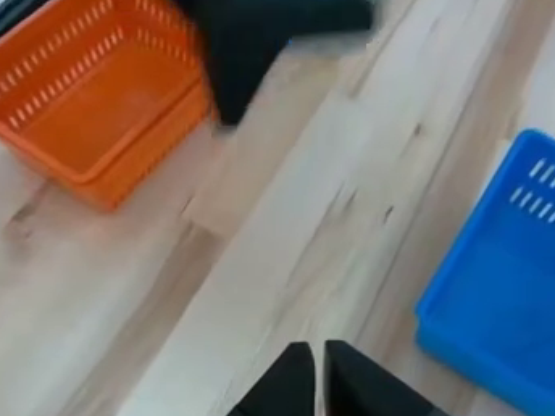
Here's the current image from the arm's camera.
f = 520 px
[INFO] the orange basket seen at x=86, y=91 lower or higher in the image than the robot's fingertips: higher
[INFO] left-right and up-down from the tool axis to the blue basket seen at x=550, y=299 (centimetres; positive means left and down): [-17.0, +7.3]
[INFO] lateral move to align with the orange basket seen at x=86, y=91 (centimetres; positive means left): +14.0
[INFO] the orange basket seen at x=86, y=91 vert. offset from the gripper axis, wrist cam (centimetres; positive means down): -5.2
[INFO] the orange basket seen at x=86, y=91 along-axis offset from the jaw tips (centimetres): 29.5
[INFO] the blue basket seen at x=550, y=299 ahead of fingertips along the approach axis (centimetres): 21.2
